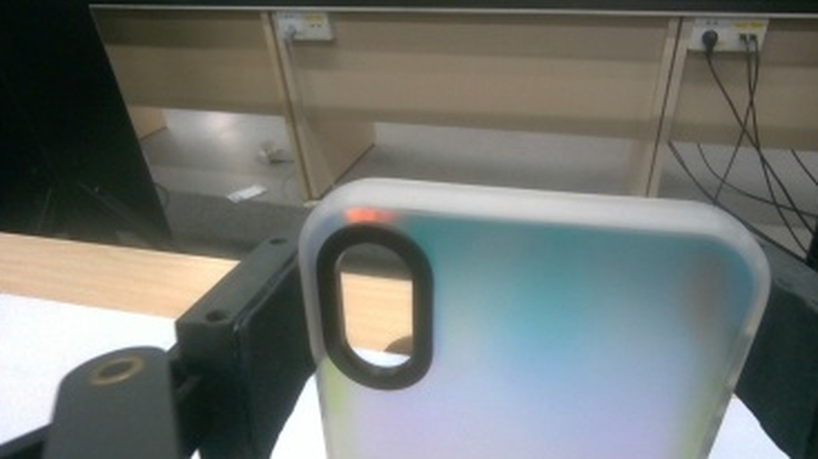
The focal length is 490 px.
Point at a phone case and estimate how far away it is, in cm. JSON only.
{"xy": [589, 295], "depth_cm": 7.4}
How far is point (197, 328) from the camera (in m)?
0.067
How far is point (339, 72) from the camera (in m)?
1.543
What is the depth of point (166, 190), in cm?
190.7
